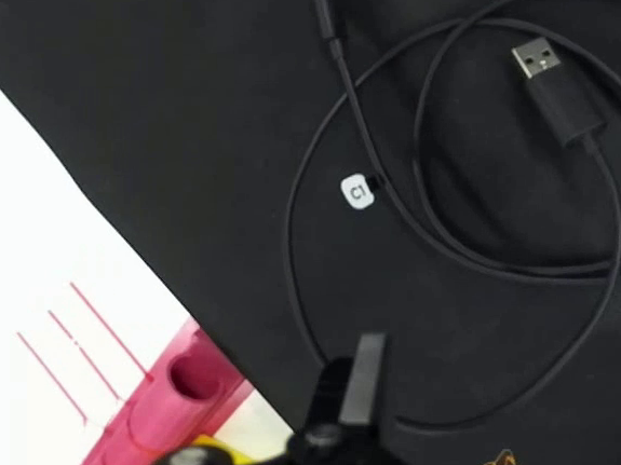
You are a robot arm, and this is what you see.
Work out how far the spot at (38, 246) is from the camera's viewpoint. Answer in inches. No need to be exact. Approximately 16 inches
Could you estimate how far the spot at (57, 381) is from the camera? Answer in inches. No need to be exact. Approximately 17 inches
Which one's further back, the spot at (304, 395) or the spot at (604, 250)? The spot at (304, 395)
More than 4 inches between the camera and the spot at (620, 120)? Yep
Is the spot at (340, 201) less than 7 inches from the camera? Nope
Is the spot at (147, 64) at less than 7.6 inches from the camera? Nope
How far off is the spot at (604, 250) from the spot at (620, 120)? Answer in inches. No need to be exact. Approximately 2 inches
